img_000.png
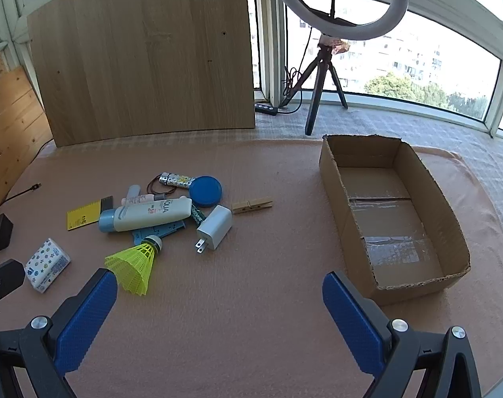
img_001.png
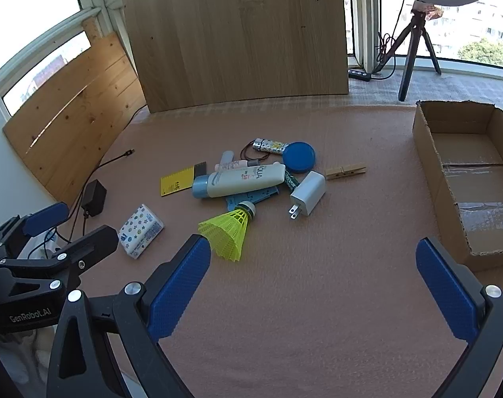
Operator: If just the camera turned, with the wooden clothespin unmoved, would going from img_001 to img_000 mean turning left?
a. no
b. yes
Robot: a.
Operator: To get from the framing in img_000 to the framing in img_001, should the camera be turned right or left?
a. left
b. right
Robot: a.
